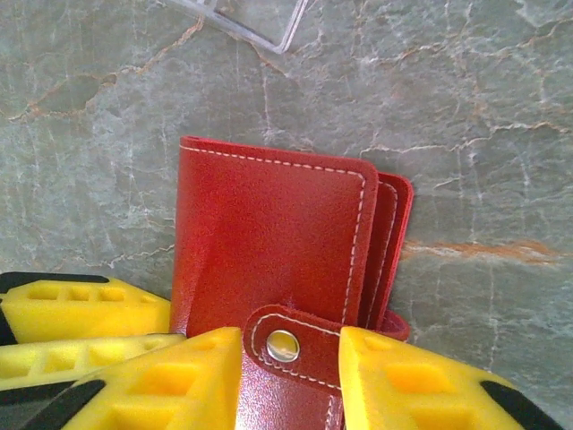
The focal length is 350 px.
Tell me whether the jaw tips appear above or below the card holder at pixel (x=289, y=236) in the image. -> below
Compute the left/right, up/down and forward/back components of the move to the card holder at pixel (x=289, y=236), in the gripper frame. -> 0.1 cm left, 2.3 cm up, 1.8 cm forward
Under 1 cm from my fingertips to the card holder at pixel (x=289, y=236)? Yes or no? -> no
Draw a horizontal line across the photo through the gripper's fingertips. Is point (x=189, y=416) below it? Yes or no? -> yes
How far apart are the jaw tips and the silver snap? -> 0.8 cm
